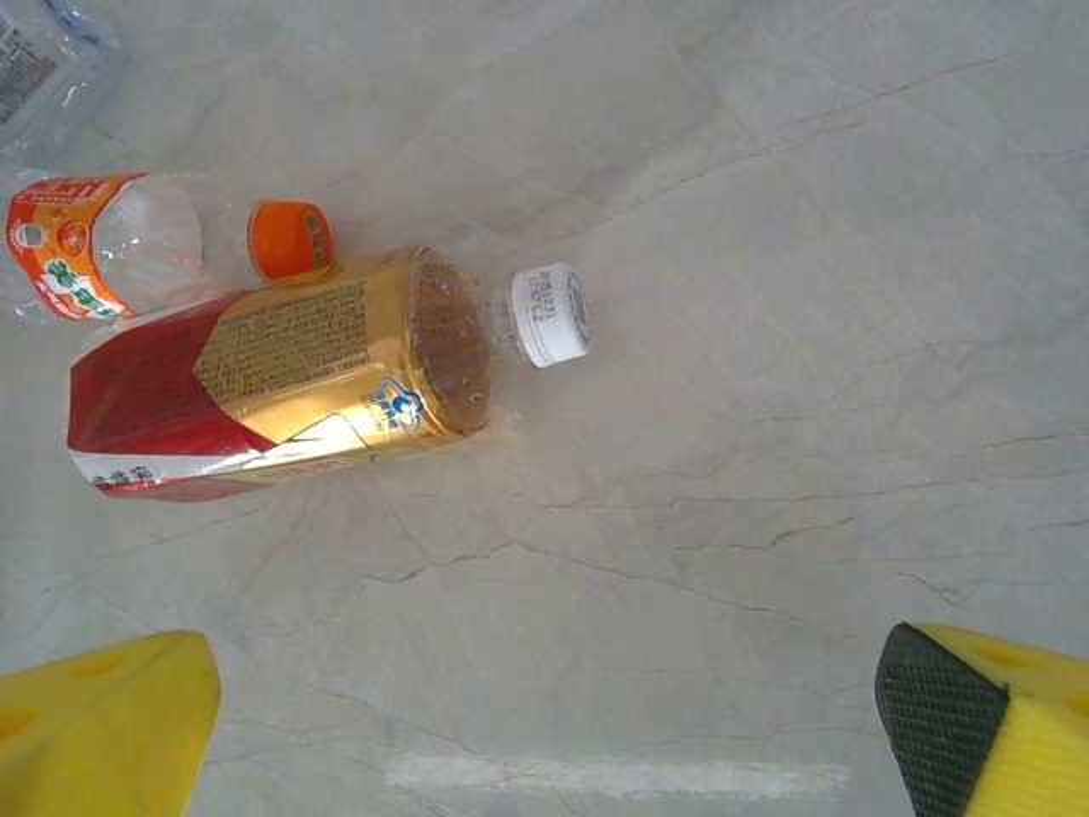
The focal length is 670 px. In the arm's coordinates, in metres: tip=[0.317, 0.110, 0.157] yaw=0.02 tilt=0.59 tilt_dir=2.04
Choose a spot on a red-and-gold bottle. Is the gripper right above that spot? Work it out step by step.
Red-and-gold bottle: pixel (290, 383)
Going straight down, the gripper lands at: (662, 535)
Error right in the picture ≈ -0.103 m
Error up in the picture ≈ 0.051 m
Picture right, in the arm's axes = (cos(yaw), sin(yaw)) = (cos(0.02), sin(0.02)) = (1.000, 0.020)
Picture up, in the arm's axes = (-sin(yaw), cos(yaw)) = (-0.020, 1.000)
Move = error right * picture right + error up * picture up = -0.103 * (1.000, 0.020) + 0.051 * (-0.020, 1.000) = (-0.104, 0.049) m
Goal = tip + move = (0.317, 0.110) + (-0.104, 0.049) = (0.213, 0.159) m
Length of the move = sqrt((-0.104)^2 + 0.049^2) = 0.115 m
Lined up (within 0.02 m)? 0.115 >= 0.02, so no
